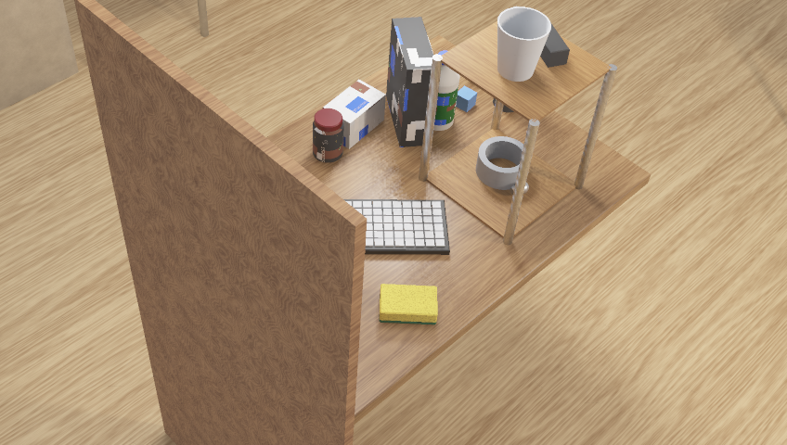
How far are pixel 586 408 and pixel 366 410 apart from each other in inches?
43.15

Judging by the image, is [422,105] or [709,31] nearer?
[422,105]

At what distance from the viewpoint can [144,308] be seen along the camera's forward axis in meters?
2.075

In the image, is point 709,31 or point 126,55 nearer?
point 126,55

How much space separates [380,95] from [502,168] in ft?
0.977

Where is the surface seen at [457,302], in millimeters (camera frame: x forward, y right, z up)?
(1810, 114, -144)

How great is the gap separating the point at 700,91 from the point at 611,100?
328 mm

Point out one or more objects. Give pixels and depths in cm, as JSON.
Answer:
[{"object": "box", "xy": [408, 79], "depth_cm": 193.0}, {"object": "jar", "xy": [328, 135], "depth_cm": 196.0}]

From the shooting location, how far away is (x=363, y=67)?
345.1 cm

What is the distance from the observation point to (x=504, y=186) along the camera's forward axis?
199.0 cm

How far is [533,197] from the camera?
1987 millimetres

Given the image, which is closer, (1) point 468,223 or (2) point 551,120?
(1) point 468,223

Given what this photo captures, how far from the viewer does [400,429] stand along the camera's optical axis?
2527 mm

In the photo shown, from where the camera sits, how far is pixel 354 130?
202.8 cm

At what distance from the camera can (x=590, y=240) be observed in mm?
2988

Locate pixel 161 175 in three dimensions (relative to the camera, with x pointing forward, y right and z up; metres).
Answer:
(1.631, -0.374, 0.076)

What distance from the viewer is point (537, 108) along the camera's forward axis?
1710 millimetres

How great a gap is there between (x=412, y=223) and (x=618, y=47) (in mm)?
1968
